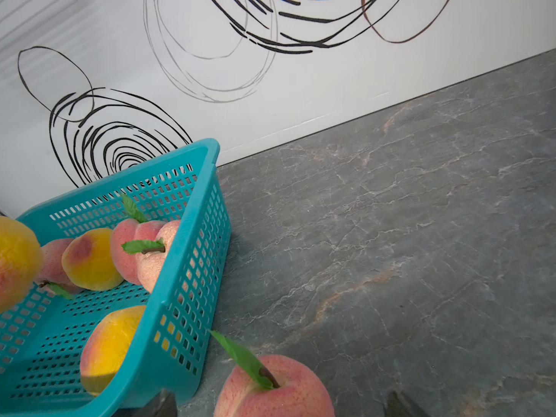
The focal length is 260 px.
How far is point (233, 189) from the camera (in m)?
0.41
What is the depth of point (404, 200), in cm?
27.3
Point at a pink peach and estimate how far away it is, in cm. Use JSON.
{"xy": [274, 408], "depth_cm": 13.3}
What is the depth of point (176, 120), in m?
0.48
